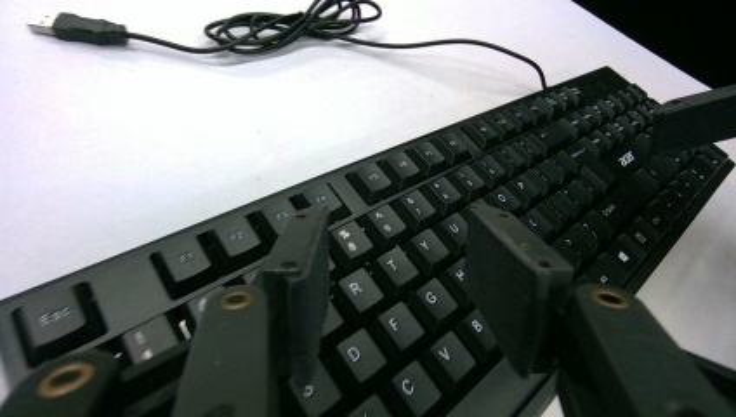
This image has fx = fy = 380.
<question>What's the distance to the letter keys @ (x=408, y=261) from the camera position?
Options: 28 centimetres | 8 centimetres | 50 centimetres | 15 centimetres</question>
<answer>15 centimetres</answer>
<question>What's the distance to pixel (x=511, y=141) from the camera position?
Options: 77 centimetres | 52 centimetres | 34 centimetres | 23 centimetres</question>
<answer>23 centimetres</answer>
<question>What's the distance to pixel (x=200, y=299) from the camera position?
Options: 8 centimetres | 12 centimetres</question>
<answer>12 centimetres</answer>
